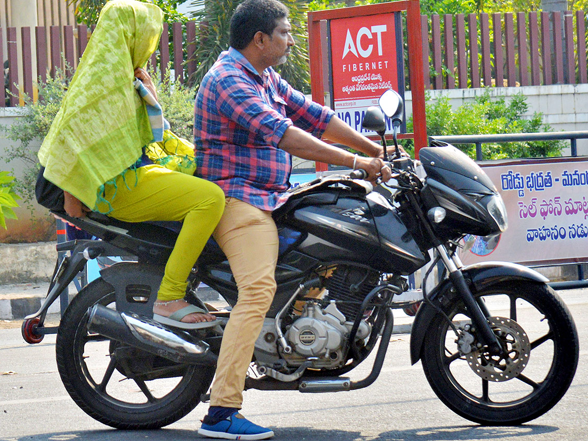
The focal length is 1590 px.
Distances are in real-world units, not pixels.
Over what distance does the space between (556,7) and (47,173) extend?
25811 millimetres

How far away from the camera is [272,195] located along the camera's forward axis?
7180 mm

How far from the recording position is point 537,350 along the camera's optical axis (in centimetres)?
714

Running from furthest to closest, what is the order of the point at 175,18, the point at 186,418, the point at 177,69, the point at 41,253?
the point at 175,18 → the point at 177,69 → the point at 41,253 → the point at 186,418

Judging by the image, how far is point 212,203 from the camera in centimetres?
688

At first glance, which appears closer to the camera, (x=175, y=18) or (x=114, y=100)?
(x=114, y=100)

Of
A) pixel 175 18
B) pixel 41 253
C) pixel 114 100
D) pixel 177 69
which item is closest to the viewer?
pixel 114 100

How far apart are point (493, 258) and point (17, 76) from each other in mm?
9416

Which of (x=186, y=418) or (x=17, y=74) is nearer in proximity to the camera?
(x=186, y=418)

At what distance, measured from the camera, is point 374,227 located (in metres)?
7.03

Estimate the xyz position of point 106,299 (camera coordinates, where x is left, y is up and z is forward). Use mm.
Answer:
(860, -364, 7297)

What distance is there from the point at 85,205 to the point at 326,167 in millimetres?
7465

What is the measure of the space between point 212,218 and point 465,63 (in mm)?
18659

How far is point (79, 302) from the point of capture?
24.0ft

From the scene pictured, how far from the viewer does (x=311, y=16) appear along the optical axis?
48.4 feet

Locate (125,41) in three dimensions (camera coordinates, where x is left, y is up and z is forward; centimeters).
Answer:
(71, 76, 673)

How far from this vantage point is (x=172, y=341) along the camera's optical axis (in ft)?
23.0

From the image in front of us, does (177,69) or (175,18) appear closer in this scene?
(177,69)

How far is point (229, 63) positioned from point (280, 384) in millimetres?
1458

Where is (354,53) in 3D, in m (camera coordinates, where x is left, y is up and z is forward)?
(-0.56, 1.52, 14.51)

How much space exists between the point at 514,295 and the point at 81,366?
2013 mm

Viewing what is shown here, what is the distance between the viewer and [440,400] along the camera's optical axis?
8.12 metres

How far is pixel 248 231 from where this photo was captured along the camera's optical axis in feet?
22.8
